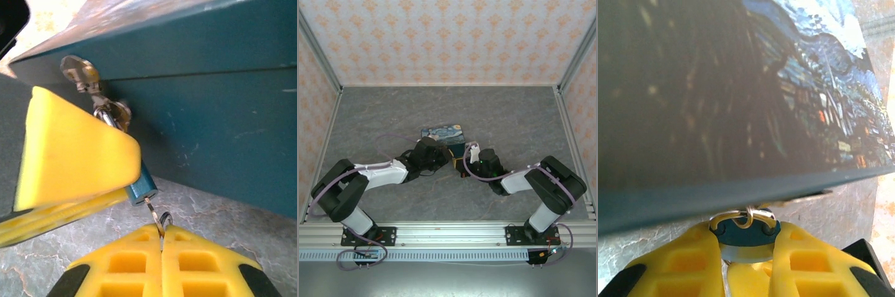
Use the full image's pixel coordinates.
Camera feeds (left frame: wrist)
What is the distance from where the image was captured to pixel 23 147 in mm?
68

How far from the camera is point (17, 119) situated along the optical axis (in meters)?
0.07

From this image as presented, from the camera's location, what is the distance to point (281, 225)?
0.12 meters

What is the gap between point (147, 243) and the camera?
0.08 meters

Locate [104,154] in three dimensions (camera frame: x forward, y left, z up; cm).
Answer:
(7.8, 1.4, -0.2)

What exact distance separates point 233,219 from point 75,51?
11.7 centimetres

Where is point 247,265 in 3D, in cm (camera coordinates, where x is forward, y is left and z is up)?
(6.3, -2.6, -3.1)

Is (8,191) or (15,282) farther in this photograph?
(15,282)

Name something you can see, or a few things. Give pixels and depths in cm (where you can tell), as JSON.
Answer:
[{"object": "small key ring", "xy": [163, 218]}, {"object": "tiny teal padlock", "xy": [142, 188], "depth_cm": 8.4}]

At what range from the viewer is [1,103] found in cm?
7.0

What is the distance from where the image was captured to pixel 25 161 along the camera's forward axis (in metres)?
0.07

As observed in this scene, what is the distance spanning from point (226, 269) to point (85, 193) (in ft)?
0.14

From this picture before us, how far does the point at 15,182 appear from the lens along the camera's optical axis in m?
0.07

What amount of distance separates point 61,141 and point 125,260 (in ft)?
0.13

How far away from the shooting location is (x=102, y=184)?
2.99 inches

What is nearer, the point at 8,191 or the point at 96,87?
the point at 8,191
